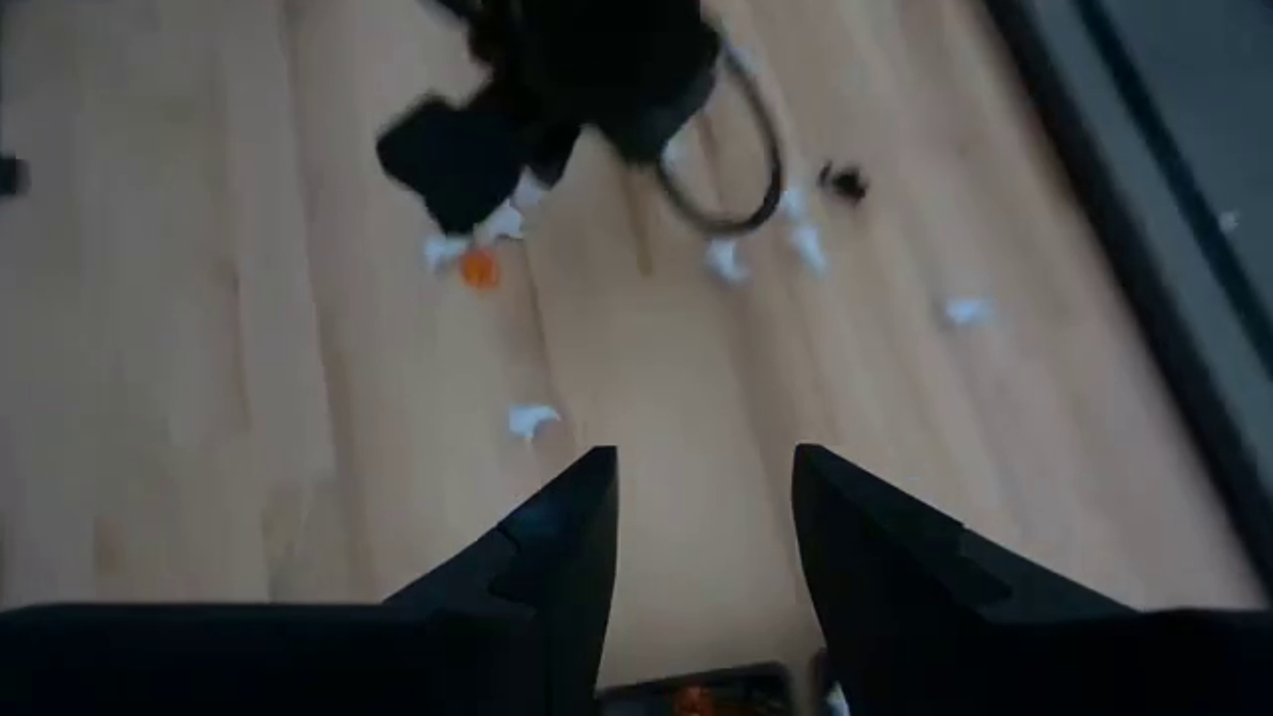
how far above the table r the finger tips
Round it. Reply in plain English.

The drop is 29 cm.

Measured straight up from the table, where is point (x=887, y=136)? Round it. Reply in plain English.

It's 0 cm up.

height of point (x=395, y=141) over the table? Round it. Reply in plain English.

It's 13 cm up.

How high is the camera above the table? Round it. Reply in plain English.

The camera is at 39 cm.

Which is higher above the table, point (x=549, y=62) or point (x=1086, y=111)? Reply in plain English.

It's point (x=549, y=62).

